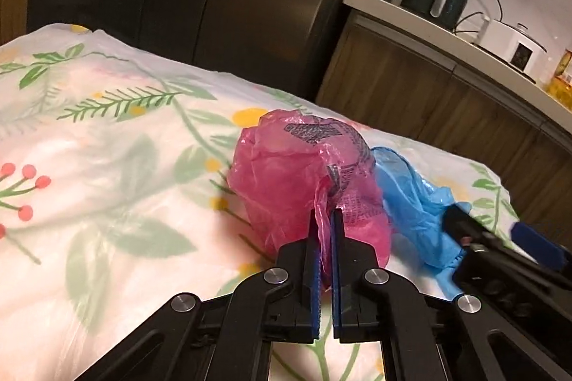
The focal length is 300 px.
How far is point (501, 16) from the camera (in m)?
1.01
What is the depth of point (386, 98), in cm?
79.7
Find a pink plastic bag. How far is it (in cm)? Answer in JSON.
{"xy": [296, 162], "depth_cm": 13.2}
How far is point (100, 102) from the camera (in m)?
0.20
